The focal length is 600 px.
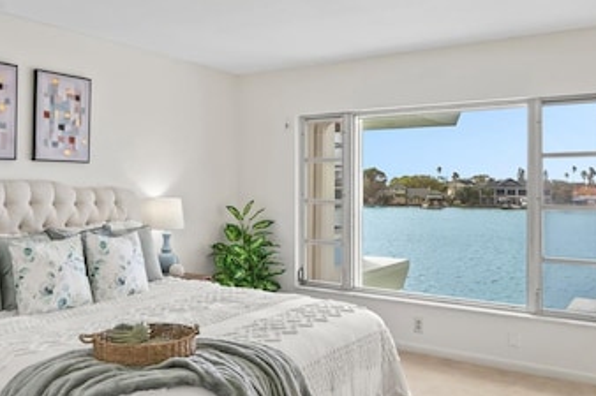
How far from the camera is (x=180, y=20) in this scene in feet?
13.0

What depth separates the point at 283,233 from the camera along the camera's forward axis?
5.83 meters

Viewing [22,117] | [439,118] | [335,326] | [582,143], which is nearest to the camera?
[335,326]

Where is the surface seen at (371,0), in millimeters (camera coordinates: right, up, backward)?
(433, 1201, -3661)

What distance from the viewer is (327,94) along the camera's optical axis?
5560 millimetres

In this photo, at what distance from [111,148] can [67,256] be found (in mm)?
1415

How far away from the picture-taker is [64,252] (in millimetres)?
3348

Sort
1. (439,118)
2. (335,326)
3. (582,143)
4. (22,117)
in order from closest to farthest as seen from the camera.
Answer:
(335,326), (22,117), (582,143), (439,118)

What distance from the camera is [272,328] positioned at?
2938mm

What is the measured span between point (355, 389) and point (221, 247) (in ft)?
9.02

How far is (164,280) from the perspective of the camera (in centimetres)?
418

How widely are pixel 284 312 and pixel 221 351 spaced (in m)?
0.80

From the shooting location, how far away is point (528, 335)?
4732mm

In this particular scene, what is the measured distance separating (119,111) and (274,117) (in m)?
1.71

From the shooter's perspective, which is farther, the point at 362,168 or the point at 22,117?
the point at 362,168

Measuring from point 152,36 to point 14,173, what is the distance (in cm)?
145

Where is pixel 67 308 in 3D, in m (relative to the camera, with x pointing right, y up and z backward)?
(-1.29, -0.62, -3.23)

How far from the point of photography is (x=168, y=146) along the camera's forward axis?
202 inches

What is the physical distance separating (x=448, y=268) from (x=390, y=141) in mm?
1282

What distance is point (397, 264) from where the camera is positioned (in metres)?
5.87

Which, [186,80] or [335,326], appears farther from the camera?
[186,80]

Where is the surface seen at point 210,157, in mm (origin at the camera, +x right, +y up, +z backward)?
(-847, 392, -5666)

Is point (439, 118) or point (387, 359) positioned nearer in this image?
point (387, 359)
